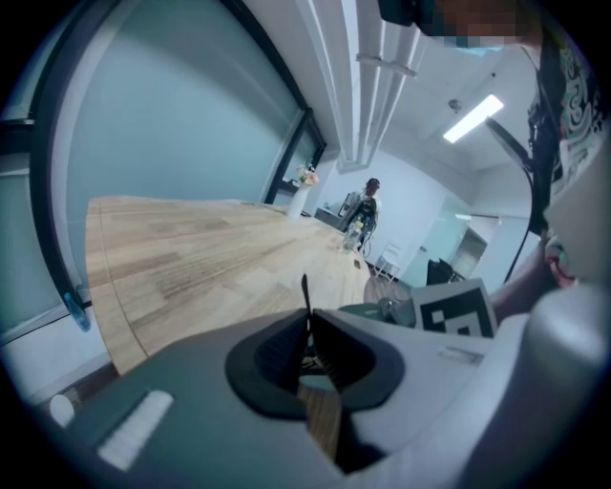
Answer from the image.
Straight-line distance, the surface at (348, 248) to the surface at (340, 206)? Report lengths in cm. Roughly is fine. Digits only.
289

Along the viewing direction, how far away is the wooden table at pixel (191, 257)? Report lengths in cm. Roughly is fine. Digits only. If it isn't there, say 'unknown'.
23

Estimate the camera's range to the surface at (348, 294). Report lengths in cm. Roughly is fine. Digits only.
38

